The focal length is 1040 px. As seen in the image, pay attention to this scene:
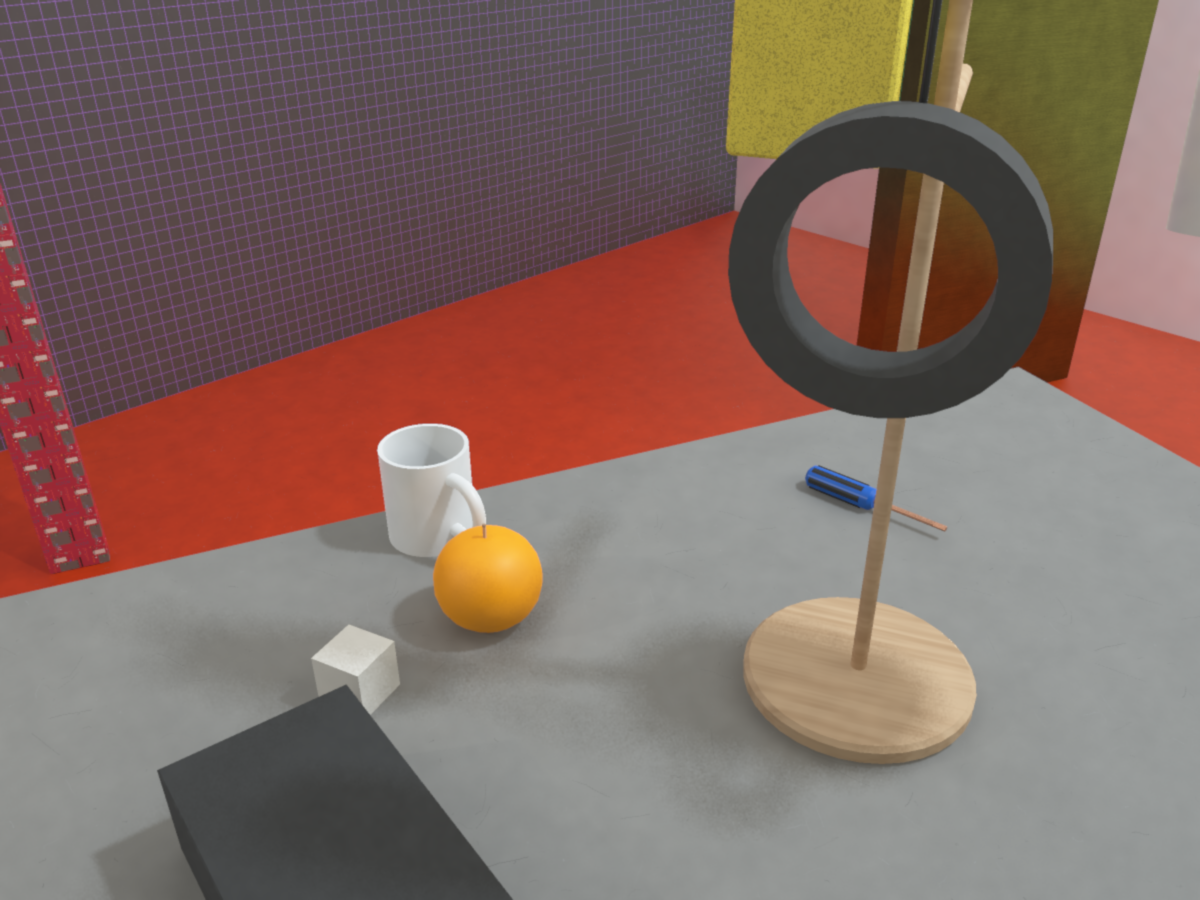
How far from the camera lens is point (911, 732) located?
0.61 metres

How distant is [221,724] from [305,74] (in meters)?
2.78

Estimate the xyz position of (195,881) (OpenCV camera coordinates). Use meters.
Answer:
(-0.210, 0.224, 0.542)

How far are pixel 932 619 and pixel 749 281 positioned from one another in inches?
16.64

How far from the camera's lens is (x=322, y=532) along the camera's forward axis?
0.82 metres

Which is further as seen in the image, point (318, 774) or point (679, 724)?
point (679, 724)

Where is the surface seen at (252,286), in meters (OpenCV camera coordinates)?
(-1.052, -0.495, 3.159)

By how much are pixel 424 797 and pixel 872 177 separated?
3.93m

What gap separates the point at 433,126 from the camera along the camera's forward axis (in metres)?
3.40

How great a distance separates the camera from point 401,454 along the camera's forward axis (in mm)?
805

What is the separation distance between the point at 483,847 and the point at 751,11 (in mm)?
438

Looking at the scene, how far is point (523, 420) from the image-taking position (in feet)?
9.70

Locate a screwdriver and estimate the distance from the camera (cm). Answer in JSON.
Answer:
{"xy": [853, 492], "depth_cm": 83.3}

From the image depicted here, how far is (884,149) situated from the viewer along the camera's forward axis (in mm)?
340

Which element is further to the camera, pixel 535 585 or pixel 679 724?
pixel 535 585

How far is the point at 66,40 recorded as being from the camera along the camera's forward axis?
2.58 metres

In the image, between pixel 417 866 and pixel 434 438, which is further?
pixel 434 438

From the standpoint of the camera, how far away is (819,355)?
384 mm
